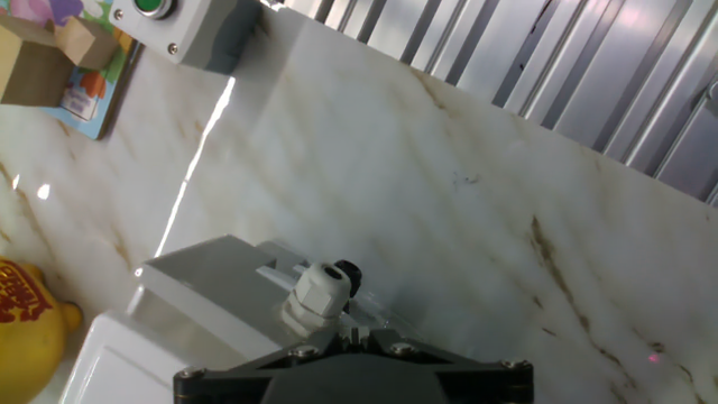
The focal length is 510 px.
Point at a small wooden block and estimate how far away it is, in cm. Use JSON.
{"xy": [88, 44], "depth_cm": 42.0}
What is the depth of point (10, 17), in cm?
43.3
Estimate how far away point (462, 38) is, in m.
0.388
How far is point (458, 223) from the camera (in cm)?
40.2
